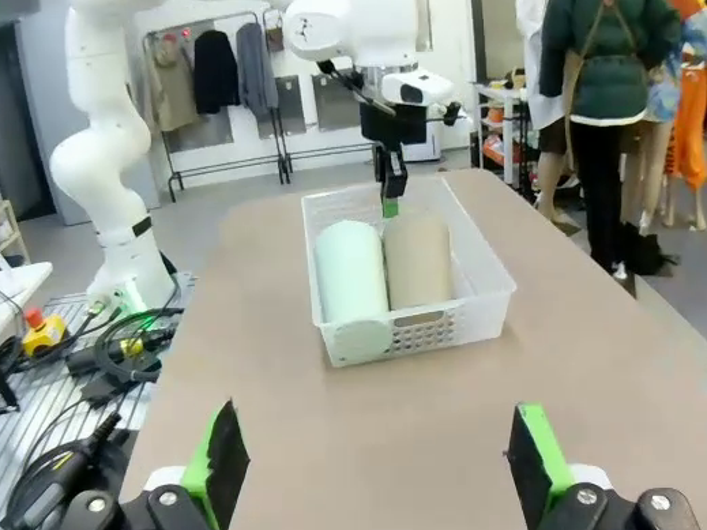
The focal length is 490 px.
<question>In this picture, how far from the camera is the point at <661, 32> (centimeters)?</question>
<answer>Approximately 149.6 centimeters.</answer>
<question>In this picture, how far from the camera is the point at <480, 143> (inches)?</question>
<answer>Approximately 128.0 inches.</answer>
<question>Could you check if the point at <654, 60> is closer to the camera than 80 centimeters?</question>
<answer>No.</answer>
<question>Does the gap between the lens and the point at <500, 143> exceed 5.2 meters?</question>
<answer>No.</answer>
